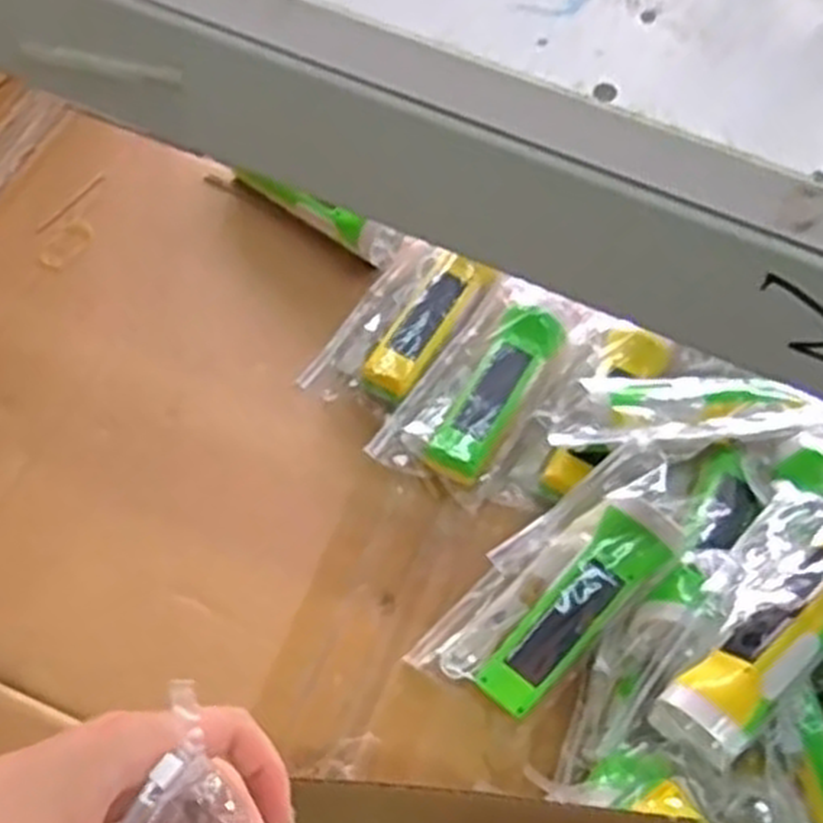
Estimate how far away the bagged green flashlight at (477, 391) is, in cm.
77.5
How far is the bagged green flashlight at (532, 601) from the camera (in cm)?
67.2
